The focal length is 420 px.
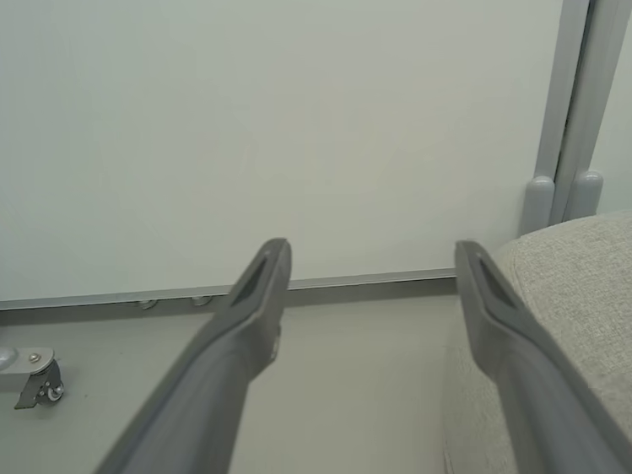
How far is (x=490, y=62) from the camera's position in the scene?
0.46 meters

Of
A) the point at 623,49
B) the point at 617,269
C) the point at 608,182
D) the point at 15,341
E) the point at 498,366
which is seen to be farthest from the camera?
the point at 15,341

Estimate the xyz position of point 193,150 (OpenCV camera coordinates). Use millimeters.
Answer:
(-158, -114, 553)

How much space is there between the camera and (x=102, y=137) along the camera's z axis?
1.801ft

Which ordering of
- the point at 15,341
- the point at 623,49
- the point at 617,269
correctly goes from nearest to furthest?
the point at 617,269 < the point at 623,49 < the point at 15,341

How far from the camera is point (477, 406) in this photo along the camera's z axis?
0.899ft

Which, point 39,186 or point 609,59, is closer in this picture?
point 609,59

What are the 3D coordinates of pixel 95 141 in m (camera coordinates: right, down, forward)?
(-0.282, -0.124, 0.553)

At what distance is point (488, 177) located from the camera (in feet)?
1.81

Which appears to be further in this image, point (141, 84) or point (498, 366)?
point (141, 84)

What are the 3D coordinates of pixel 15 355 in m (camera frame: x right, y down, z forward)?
(-0.434, 0.172, 0.640)

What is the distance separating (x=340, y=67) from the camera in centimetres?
47.7

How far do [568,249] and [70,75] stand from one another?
0.56 metres

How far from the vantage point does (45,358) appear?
2.076ft

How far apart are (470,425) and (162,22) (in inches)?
19.53

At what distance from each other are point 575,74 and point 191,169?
1.661 ft

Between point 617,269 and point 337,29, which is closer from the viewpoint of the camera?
point 617,269

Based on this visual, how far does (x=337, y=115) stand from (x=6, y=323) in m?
0.74

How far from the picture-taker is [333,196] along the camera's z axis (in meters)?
0.58

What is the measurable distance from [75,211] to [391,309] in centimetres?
50.6

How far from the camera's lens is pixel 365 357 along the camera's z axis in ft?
2.08

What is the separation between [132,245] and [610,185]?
2.330 feet

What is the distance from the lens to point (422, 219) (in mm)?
598
